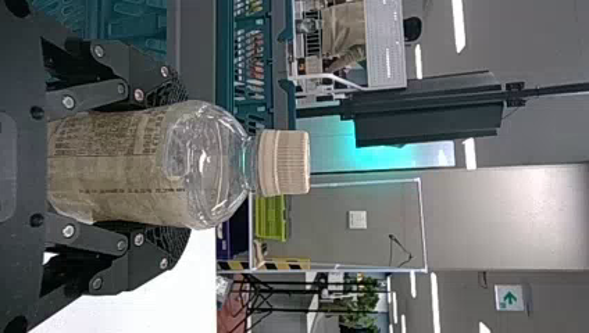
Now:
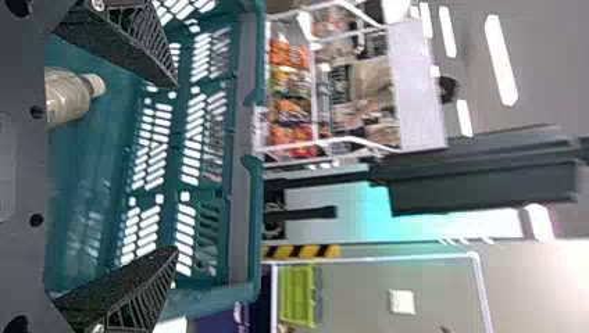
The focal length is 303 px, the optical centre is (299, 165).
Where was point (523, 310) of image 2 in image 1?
[448, 221]
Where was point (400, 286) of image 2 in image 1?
[357, 207]
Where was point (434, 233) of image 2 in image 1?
[388, 163]
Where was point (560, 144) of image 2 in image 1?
[493, 88]
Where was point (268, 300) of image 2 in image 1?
[247, 221]
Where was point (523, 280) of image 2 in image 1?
[451, 199]
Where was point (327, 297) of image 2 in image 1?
[293, 218]
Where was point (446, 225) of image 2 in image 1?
[398, 156]
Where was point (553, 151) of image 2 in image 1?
[487, 93]
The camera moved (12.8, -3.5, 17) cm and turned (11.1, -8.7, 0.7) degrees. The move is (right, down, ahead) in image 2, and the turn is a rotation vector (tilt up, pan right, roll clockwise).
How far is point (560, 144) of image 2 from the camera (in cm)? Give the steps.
Match in image 1: (493, 88)
Lens distortion: small
Corrected for the turn = (493, 88) rotated by (-11.1, 8.7, -0.7) degrees = (557, 140)
Shift in y = 140 - 144 = -4 px, too small to triangulate
Depth ~ 117.3 cm
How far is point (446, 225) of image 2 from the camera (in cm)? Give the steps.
Match in image 1: (398, 156)
Lens distortion: small
Corrected for the turn = (398, 156) rotated by (-11.1, 8.7, -0.7) degrees = (454, 215)
Shift in y = 215 - 225 = -10 px
Pixels from centre = 215 - 165 = 50 px
Depth = (focal length * move down - pixels from centre * move ahead) / shift = (303 * (-3.5) - 50 * 17) / (-10) = (-1060.5 - 850) / (-10) = -1910.5 / (-10) = 191.1 cm
